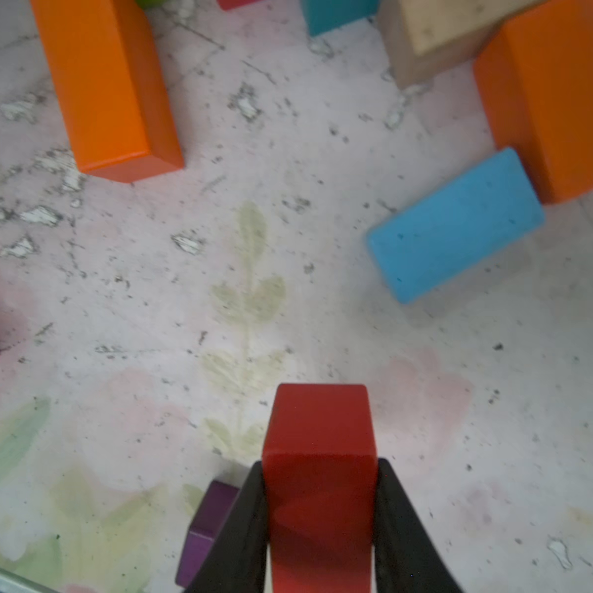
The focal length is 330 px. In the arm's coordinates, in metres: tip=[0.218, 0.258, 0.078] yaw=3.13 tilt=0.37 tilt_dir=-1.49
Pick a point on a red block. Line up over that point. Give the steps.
Red block: pixel (319, 455)
Where the gripper would land: (315, 481)
Gap right in the image ≈ 0.001 m
Gap up in the image ≈ 0.013 m
Image right, in the arm's axes = (cos(yaw), sin(yaw)) = (cos(3.13), sin(3.13)) = (-1.000, 0.012)
Image up, in the arm's axes = (-sin(yaw), cos(yaw)) = (-0.012, -1.000)
Move = gap right * image right + gap up * image up = 0.001 * (-1.000, 0.012) + 0.013 * (-0.012, -1.000) = (-0.001, -0.013) m
New position = tip + move = (0.218, 0.258) + (-0.001, -0.013) = (0.217, 0.245) m
Length of the move = sqrt((-0.001)^2 + (-0.013)^2) = 0.013 m
Lined up already (within 0.02 m)? 0.013 < 0.02, so yes
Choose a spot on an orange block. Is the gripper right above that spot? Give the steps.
Orange block: pixel (547, 68)
Where the gripper would land: (315, 481)
Gap right in the image ≈ 0.075 m
Gap up in the image ≈ 0.117 m
Image right, in the arm's axes = (cos(yaw), sin(yaw)) = (cos(3.13), sin(3.13)) = (-1.000, 0.012)
Image up, in the arm's axes = (-sin(yaw), cos(yaw)) = (-0.012, -1.000)
Move = gap right * image right + gap up * image up = 0.075 * (-1.000, 0.012) + 0.117 * (-0.012, -1.000) = (-0.076, -0.116) m
New position = tip + move = (0.218, 0.258) + (-0.076, -0.116) = (0.142, 0.142) m
Length of the move = sqrt((-0.076)^2 + (-0.116)^2) = 0.139 m
Lined up (within 0.02 m)? 0.139 >= 0.02, so no
